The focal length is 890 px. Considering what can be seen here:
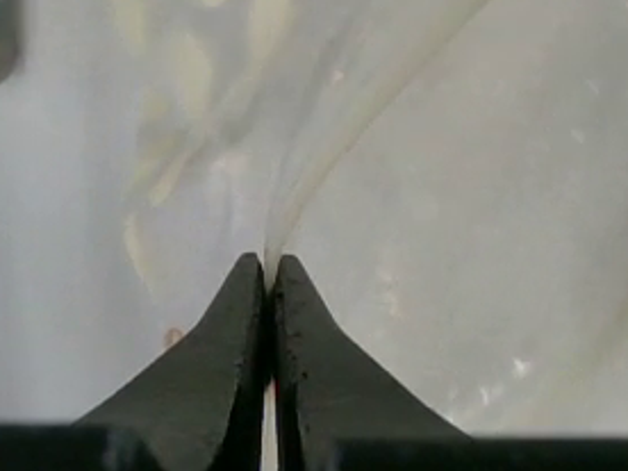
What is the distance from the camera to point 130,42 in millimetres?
456

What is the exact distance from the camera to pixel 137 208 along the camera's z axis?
464mm

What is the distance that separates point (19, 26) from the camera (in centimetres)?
55.6

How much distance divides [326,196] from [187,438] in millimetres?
258

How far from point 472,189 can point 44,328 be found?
0.390 meters

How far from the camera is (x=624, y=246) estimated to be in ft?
0.768

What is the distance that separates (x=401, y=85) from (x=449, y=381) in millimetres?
98

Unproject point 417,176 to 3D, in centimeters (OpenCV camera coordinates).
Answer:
(3.4, -2.1, 29.7)

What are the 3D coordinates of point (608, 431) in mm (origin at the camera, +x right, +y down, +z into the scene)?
(78, 51, 244)

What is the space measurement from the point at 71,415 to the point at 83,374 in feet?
0.129

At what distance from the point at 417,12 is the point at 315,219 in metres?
0.093

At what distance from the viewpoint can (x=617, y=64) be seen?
230 millimetres

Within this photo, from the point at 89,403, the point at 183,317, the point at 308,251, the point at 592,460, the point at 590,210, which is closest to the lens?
the point at 592,460

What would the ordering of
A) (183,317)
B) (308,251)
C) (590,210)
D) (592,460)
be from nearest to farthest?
(592,460) → (590,210) → (308,251) → (183,317)

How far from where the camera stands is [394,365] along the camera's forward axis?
12.25 inches

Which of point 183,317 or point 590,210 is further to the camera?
point 183,317

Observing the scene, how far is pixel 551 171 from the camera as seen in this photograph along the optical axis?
25.0 centimetres

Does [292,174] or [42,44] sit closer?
[292,174]

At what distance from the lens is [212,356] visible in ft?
0.357

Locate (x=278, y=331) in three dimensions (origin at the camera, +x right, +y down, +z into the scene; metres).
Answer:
(-0.005, 0.012, 0.121)

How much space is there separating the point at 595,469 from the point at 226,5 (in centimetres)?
36.7

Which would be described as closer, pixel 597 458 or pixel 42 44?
pixel 597 458

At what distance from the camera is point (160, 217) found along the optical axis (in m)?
0.447
